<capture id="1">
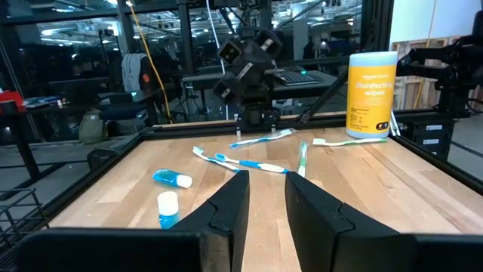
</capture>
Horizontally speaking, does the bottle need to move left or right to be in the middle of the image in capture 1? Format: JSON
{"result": "right"}
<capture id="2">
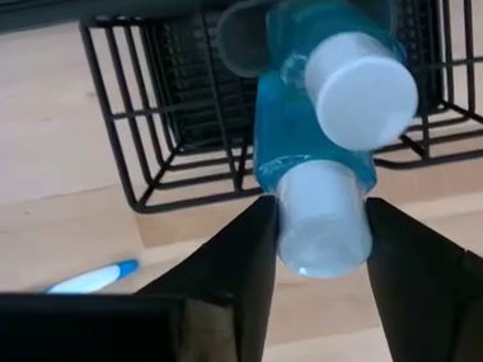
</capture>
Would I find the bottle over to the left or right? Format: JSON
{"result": "right"}
